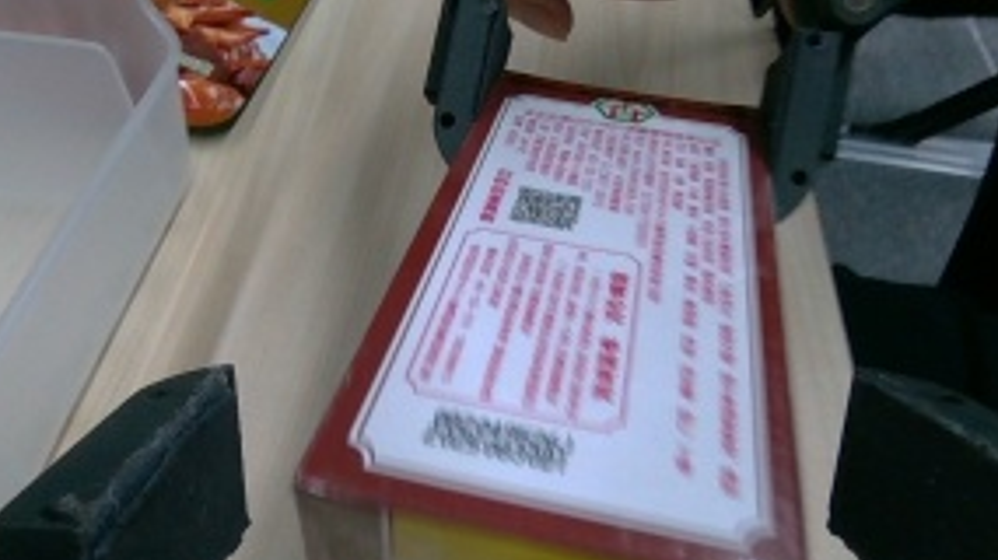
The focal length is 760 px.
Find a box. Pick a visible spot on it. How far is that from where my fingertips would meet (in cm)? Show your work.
Where the fingertips would meet: pixel (537, 411), depth ≈ 11.4 cm
Box: pixel (548, 474), depth ≈ 9.4 cm
Ahead = object depth - fingertip depth = 9.4 - 11.4 = -2.0 cm
Right of the fingertips ≈ 0.0 cm
Down from the fingertips ≈ 0.6 cm
Total distance = √(ahead² + right² + down²) = √((-2.0)² + 0.0² + 0.6²) = 2.1 cm
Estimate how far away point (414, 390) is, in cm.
10.3
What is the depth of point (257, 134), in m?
0.28
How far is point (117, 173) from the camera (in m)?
0.19
